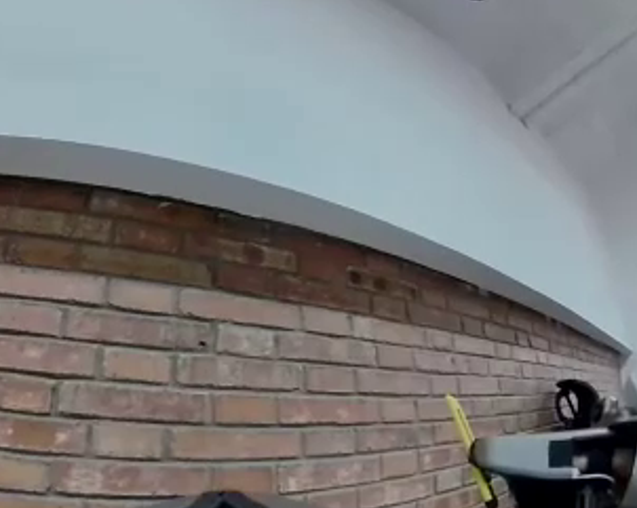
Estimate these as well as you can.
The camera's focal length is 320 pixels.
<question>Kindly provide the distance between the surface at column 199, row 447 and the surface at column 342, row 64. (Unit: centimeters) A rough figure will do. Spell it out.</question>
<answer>ninety-eight centimetres</answer>
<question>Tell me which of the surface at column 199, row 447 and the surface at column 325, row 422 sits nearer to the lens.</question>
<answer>the surface at column 199, row 447</answer>
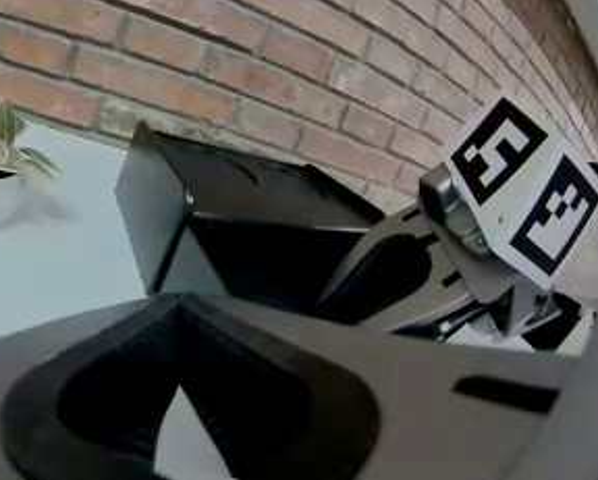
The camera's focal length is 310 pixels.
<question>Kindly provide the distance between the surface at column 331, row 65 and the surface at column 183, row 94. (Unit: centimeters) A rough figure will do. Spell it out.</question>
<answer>twenty-three centimetres</answer>
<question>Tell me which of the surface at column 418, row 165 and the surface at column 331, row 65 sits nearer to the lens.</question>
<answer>the surface at column 331, row 65</answer>
